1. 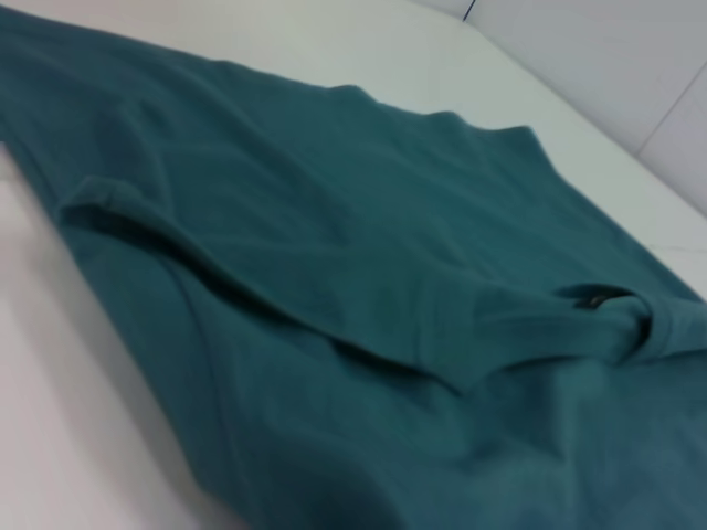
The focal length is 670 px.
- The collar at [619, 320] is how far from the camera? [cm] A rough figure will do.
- 39 cm.
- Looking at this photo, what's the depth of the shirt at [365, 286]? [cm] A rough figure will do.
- 35 cm.
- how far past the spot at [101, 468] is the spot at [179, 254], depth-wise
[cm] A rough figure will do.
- 8 cm.
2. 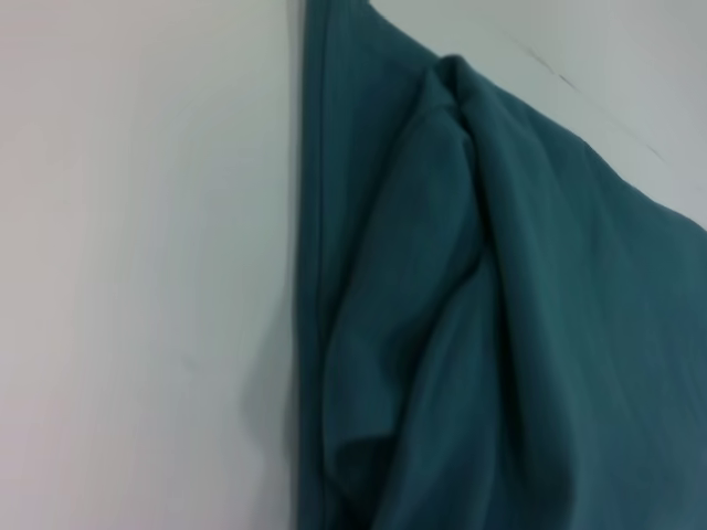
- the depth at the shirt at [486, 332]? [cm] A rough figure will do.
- 21 cm.
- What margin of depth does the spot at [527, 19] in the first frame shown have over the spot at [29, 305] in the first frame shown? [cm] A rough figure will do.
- 78 cm.
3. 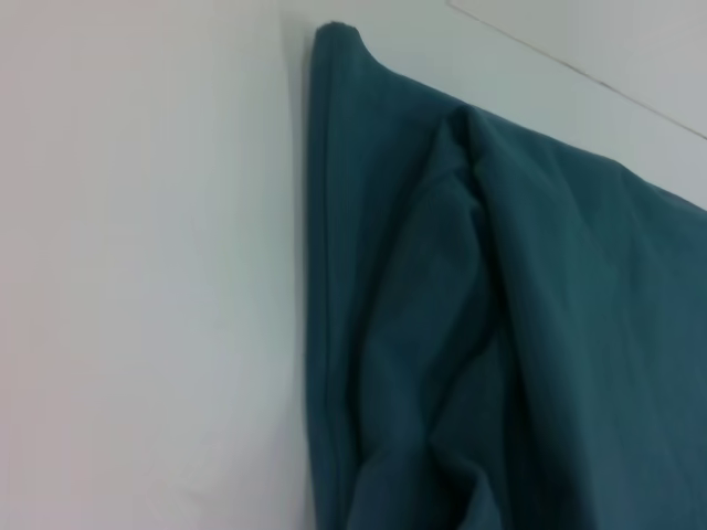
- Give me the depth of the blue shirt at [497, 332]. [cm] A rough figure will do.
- 22 cm.
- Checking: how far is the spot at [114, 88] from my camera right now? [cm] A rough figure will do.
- 21 cm.
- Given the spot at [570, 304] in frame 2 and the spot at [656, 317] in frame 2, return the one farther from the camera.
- The spot at [656, 317] in frame 2.
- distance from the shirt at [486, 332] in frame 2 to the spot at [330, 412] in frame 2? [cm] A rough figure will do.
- 6 cm.
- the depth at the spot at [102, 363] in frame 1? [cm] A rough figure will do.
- 24 cm.
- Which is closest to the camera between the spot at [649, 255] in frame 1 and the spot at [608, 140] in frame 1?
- The spot at [649, 255] in frame 1.
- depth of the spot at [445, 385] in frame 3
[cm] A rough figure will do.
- 21 cm.
